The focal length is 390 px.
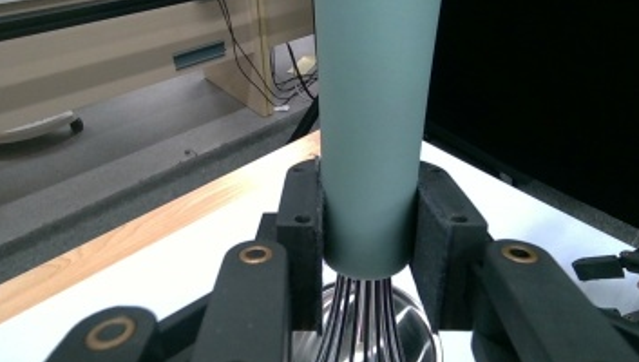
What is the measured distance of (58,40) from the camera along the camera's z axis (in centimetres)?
113.9

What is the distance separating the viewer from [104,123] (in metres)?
1.770

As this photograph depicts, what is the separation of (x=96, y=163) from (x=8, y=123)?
1.295 ft

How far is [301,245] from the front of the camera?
75 millimetres

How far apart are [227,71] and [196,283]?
157.5 cm

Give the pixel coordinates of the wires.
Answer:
(364,333)

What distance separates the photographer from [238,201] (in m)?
0.521

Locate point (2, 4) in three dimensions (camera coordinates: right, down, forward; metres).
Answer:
(-0.799, -0.446, 0.970)

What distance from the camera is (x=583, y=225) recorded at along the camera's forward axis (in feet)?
1.577

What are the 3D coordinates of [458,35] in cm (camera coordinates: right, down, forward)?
(38.3, -40.0, 105.9)

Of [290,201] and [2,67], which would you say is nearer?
[290,201]

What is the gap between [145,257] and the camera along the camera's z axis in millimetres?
449

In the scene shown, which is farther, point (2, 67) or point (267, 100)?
point (267, 100)

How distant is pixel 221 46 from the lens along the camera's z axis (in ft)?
4.838

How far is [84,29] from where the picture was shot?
1.163 meters

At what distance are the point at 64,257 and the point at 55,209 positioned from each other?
42.21 inches

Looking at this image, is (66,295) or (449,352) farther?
(66,295)

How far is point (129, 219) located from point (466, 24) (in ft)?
3.968
